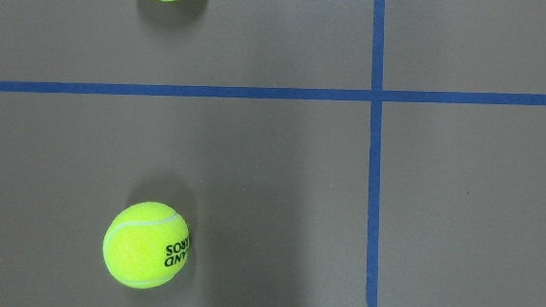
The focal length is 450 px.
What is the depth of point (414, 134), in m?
0.402
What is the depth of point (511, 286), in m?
0.386
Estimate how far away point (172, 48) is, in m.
0.423
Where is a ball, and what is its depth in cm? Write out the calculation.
Pixel: (147, 238)
Edge pixels: (116, 216), (175, 274)
Size in pixels = √((175 - 116)² + (274 - 216)²) = 83 px
Real size ≈ 6.7 cm
Depth = focal length · real size / size in pixels = 450 · 6.7 / 83 = 36.3 cm
